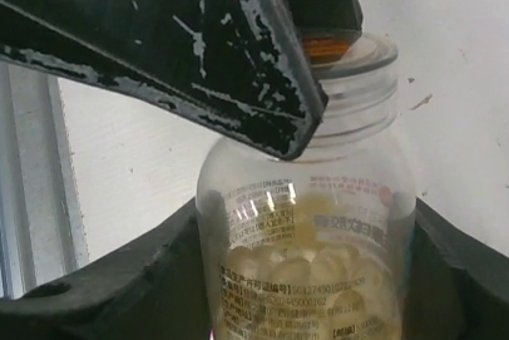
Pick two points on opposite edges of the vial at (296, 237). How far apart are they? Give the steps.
Actual span ≈ 4.8 cm
Opposite edges: (201, 237), (410, 237)
Span in the image = 410 - 201 = 209 px
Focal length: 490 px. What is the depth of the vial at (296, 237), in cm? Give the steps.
Distance from the camera = focal length · actual span / span in the image = 490 · 4.8 / 209 = 11.3 cm
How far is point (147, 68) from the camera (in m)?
0.076
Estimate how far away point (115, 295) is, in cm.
7.1
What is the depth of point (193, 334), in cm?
10.9
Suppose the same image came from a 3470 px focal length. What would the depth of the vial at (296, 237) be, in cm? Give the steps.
Distance from the camera = focal length · actual span / span in the image = 3470 · 4.8 / 209 = 79.7 cm
